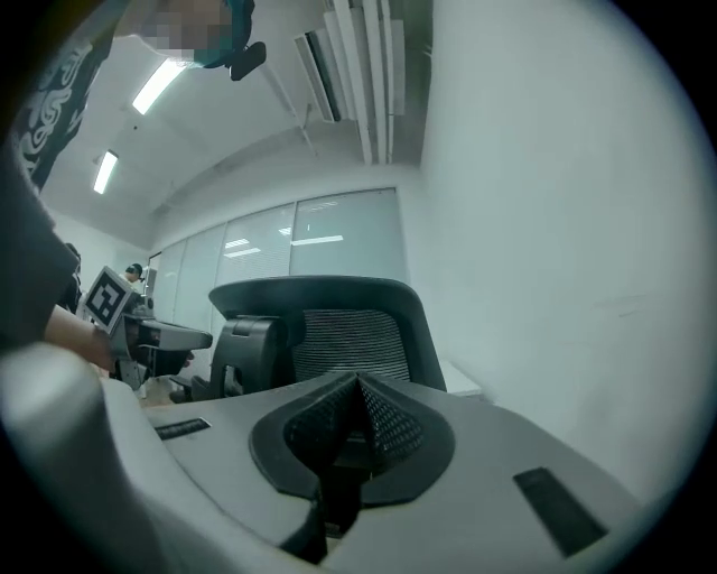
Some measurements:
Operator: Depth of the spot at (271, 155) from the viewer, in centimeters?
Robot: 194.4
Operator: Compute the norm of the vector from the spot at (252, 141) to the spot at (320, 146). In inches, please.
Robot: 37.6
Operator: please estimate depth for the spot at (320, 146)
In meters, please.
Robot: 1.809
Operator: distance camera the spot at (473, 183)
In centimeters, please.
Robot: 66.9
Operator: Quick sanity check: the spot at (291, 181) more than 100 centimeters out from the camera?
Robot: Yes
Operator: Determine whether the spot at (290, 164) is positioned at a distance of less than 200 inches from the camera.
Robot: Yes
